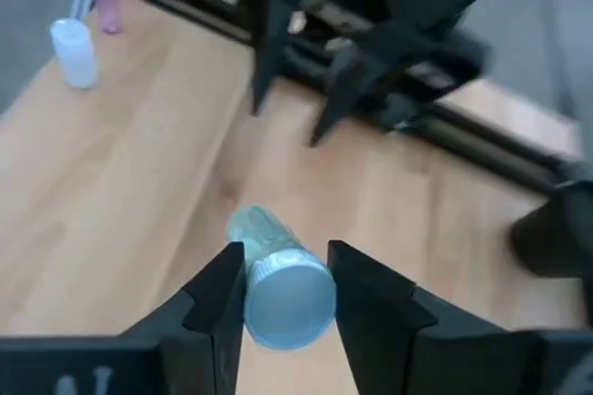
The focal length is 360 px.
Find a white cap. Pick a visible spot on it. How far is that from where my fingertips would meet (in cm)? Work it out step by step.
Where the fingertips would meet: pixel (292, 257), depth: about 10.9 cm
White cap: pixel (73, 44), depth: about 30.9 cm
Ahead = object depth - fingertip depth = 30.9 - 10.9 = 20.0 cm
Right of the fingertips: about -17.3 cm
Down from the fingertips: about -15.2 cm
Distance = sqrt(ahead^2 + right^2 + down^2) = sqrt(20.0^2 + (-17.3)^2 + (-15.2)^2) = 30.5 cm
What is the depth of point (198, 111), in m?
0.387
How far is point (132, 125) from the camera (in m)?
0.359
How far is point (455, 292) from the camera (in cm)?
43.1
